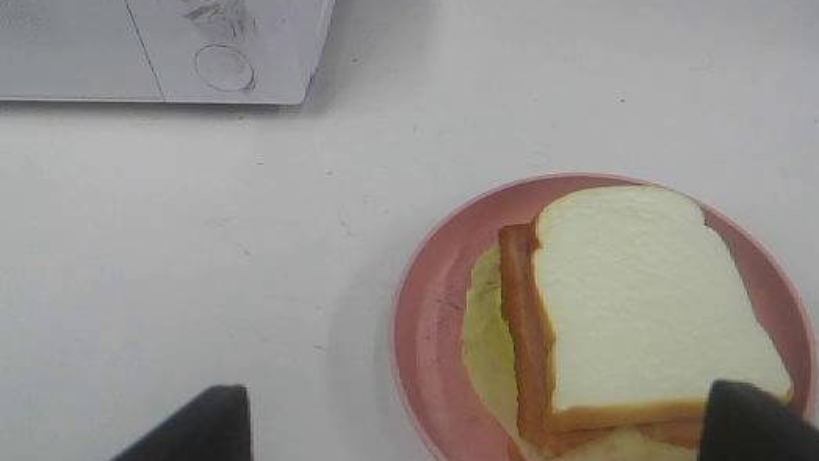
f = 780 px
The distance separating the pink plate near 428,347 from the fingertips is 28 centimeters.
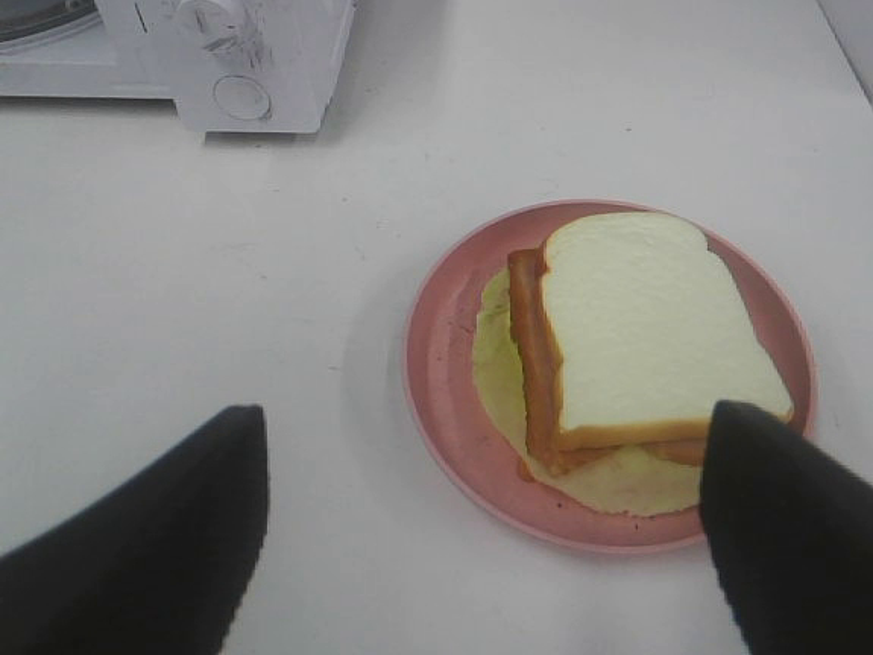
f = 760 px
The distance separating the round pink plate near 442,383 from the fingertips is 28 centimeters.
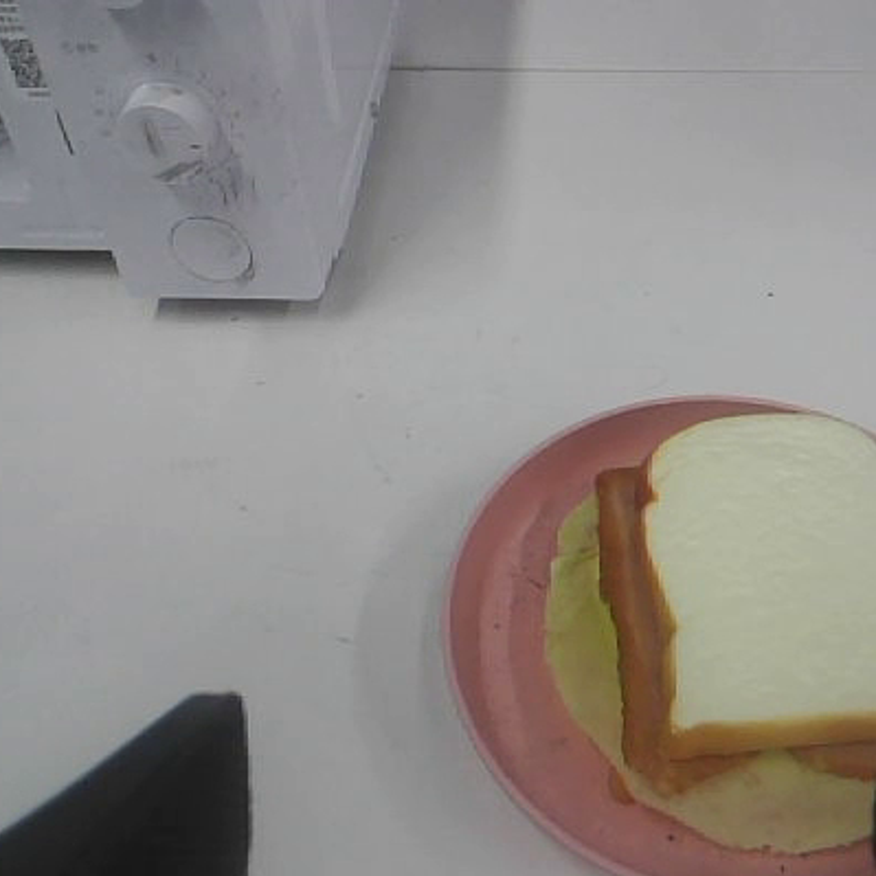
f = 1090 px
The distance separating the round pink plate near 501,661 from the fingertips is 28 centimeters.
